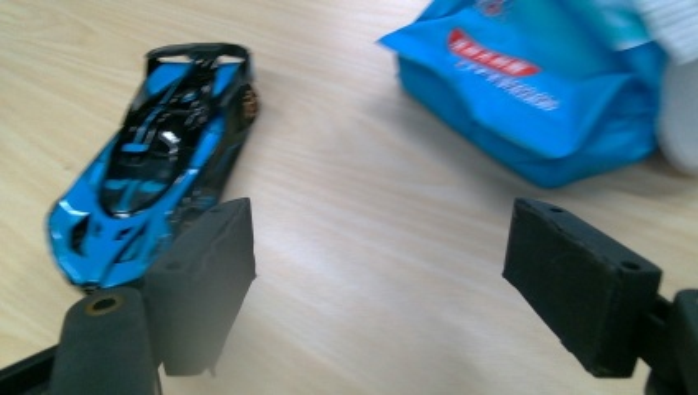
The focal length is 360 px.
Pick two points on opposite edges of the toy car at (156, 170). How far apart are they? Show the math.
Actual size ≈ 15.1 cm
Edge pixels: (84, 288), (234, 44)
Size in pixels = sqrt((234 - 84)^2 + (288 - 44)^2) = 286 px
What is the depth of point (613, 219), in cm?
16.1
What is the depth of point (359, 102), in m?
0.223
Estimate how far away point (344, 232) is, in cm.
17.1
